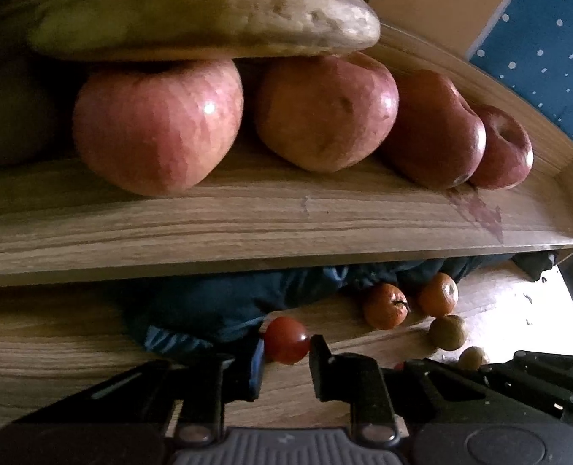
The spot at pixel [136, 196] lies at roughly one hundred fourteen millimetres from the camera.
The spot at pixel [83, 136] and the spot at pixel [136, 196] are thirty-eight millimetres apart.
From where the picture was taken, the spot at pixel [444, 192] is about one hundred seventy-nine millimetres away.
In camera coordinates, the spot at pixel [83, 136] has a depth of eighty millimetres.
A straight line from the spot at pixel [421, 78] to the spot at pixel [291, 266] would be one hundred twenty-one millimetres long.
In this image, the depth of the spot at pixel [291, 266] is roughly one hundred twenty-nine millimetres.
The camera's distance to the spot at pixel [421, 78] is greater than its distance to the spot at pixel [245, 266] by twenty-two millimetres.
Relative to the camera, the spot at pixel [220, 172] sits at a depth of one hundred thirty-one millimetres.
